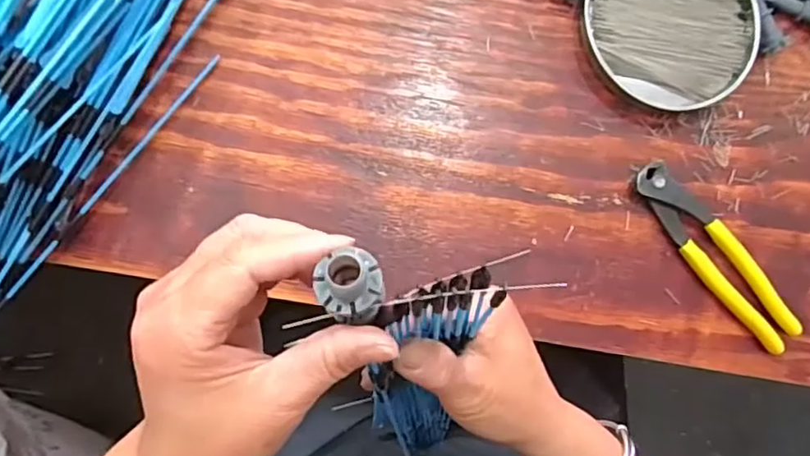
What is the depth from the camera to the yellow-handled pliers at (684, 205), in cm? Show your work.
Edges: (641, 168), (790, 336)
Actual size across the view ≈ 16.6 cm
Apparent size = √((790 − 641)² + (336 − 168)²) = 225 px
Focal length ≈ 630 px
Distance = focal length × actual size ÷ apparent size = 630 × 16.6 ÷ 225 = 46.5 cm
